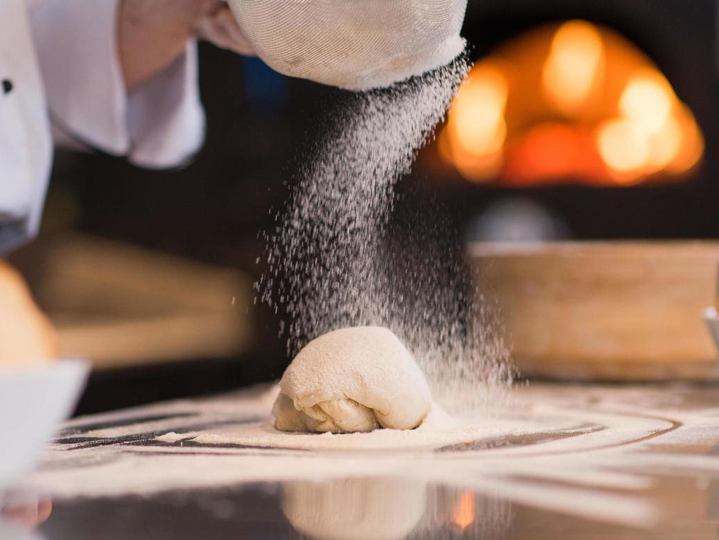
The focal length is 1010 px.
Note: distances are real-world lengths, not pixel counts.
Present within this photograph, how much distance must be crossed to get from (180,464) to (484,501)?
23 cm

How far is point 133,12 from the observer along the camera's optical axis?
4.27ft

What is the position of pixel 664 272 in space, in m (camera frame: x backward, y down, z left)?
(-1.37, 0.00, -0.41)

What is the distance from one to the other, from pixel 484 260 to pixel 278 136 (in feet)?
8.44

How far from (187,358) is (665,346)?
2.08 meters

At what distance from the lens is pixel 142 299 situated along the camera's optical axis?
3.81 metres

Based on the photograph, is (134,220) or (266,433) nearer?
(266,433)

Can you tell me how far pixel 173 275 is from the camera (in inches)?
154

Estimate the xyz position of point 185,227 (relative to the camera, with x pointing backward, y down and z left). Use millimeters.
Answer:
(-4024, -169, 698)

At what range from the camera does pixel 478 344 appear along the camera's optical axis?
1222mm

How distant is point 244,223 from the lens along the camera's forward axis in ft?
12.9

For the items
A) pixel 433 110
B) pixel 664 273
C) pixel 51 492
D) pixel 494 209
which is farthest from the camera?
pixel 494 209

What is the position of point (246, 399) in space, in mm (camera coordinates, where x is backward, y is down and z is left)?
(-1221, 158, 138)

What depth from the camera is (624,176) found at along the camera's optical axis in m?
3.61

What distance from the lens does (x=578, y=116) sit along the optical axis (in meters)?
3.83

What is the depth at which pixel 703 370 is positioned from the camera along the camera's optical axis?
4.51ft

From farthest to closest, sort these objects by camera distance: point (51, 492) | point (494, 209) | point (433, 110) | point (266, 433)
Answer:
point (494, 209), point (433, 110), point (266, 433), point (51, 492)

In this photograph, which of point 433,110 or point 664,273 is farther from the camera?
point 664,273

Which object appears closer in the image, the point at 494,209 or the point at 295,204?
the point at 295,204

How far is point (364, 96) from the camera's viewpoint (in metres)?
1.12

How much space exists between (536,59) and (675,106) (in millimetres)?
604

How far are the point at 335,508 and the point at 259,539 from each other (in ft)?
0.27

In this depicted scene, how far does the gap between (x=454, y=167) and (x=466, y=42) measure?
2.63m
